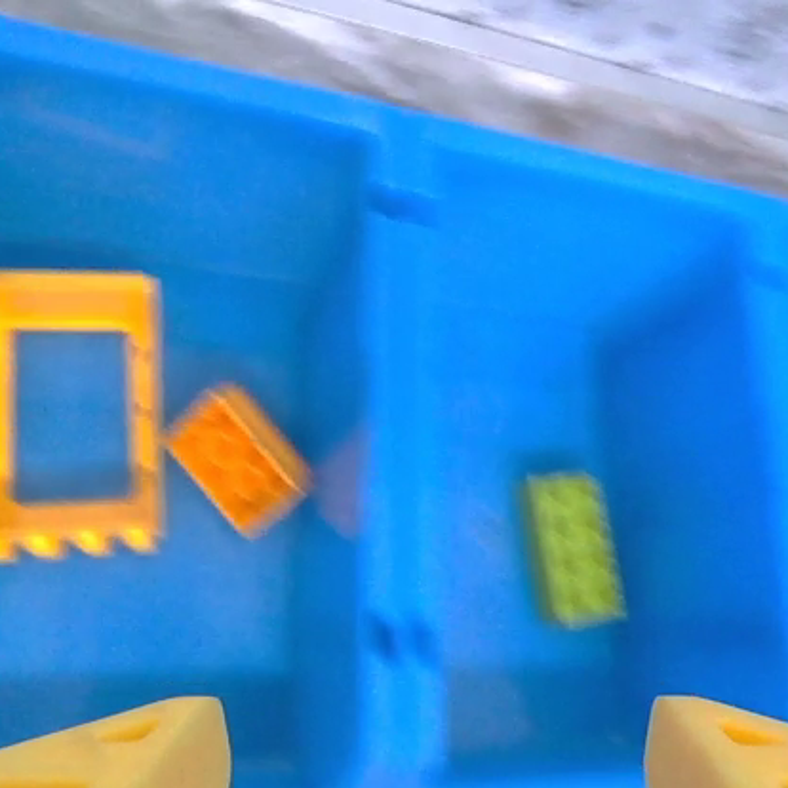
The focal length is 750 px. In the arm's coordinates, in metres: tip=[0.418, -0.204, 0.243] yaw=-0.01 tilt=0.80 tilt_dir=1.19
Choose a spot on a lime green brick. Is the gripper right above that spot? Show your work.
Lime green brick: pixel (571, 549)
Where the gripper would land: (238, 698)
Error right in the picture ~ 0.139 m
Error up in the picture ~ 0.064 m
Picture right, in the arm's axes = (cos(yaw), sin(yaw)) = (cos(-0.01), sin(-0.01)) = (1.000, -0.010)
Picture up, in the arm's axes = (-sin(yaw), cos(yaw)) = (0.010, 1.000)
Move = error right * picture right + error up * picture up = 0.139 * (1.000, -0.010) + 0.064 * (0.010, 1.000) = (0.140, 0.063) m
Goal = tip + move = (0.418, -0.204) + (0.140, 0.063) = (0.558, -0.141) m
Distance to move = sqrt(0.140**2 + 0.063**2) = 0.154 m
Lined up (within 0.02 m)? 0.154 >= 0.02, so no
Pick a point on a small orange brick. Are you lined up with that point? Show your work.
Small orange brick: pixel (236, 457)
Where the gripper would land: (238, 698)
Error right in the picture ~ -0.010 m
Error up in the picture ~ 0.089 m
Picture right, in the arm's axes = (cos(yaw), sin(yaw)) = (cos(-0.01), sin(-0.01)) = (1.000, -0.010)
Picture up, in the arm's axes = (-sin(yaw), cos(yaw)) = (0.010, 1.000)
Move = error right * picture right + error up * picture up = -0.010 * (1.000, -0.010) + 0.089 * (0.010, 1.000) = (-0.009, 0.089) m
Goal = tip + move = (0.418, -0.204) + (-0.009, 0.089) = (0.409, -0.115) m
Distance to move = sqrt((-0.009)**2 + 0.089**2) = 0.089 m
Lined up (within 0.02 m)? 0.089 >= 0.02, so no
